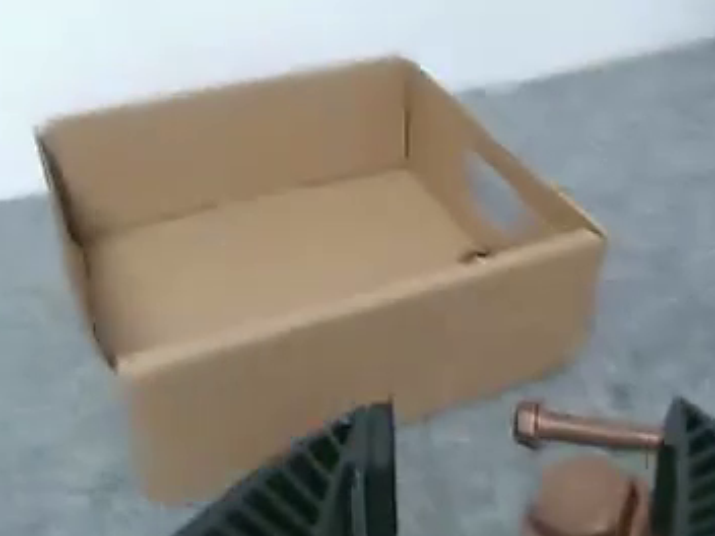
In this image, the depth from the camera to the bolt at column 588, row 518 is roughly 13 cm.
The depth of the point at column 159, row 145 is 46 cm.
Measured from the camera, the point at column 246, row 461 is 34 cm away.
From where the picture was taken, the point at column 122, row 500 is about 34 cm away.
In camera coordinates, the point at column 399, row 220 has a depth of 48 cm.
